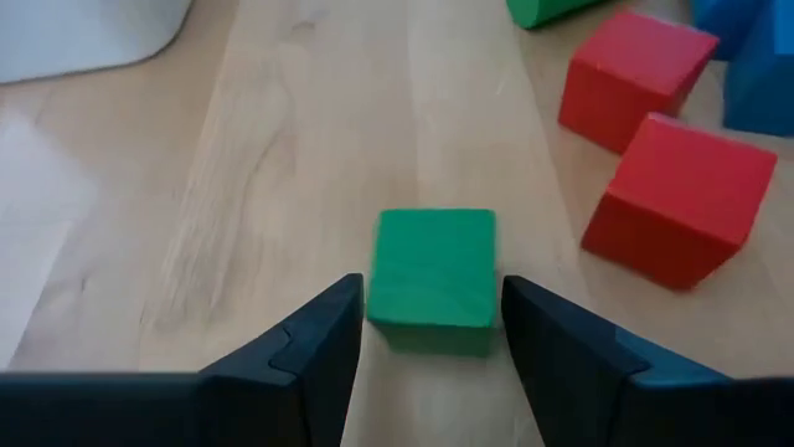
- width (the small green wooden cube): 1.1 inches
- depth of the small green wooden cube: 3.7 inches
